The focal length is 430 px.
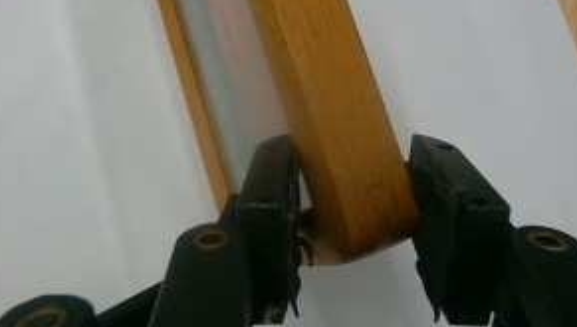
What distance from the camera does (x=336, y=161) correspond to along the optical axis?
9.1cm

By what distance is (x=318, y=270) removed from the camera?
8.19 inches

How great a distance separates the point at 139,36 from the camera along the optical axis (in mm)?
208

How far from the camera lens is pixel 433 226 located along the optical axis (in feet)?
0.276

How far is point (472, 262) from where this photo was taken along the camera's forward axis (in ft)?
0.246

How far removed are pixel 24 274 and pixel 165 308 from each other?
0.152 m

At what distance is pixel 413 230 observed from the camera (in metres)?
0.092

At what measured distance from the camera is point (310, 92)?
92 millimetres

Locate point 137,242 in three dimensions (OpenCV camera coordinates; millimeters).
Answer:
(-65, 34, 191)

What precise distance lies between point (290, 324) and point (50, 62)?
16.0cm

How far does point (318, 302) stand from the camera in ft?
0.673

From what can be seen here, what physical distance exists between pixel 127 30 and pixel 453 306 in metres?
0.189

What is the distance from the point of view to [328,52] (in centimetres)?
9.4

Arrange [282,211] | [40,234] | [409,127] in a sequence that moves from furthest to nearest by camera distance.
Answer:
[409,127], [40,234], [282,211]

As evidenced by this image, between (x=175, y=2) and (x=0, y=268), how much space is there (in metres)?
0.132

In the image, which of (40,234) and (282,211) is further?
(40,234)

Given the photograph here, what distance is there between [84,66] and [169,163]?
5.9 centimetres

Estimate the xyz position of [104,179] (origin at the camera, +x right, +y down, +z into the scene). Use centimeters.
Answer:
(-8.0, 0.7, 19.2)

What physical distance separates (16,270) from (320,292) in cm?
12.8

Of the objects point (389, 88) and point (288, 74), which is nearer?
point (288, 74)

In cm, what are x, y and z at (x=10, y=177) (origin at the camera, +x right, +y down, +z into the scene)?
(-11.4, 0.6, 18.3)

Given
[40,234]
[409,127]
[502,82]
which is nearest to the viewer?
[40,234]
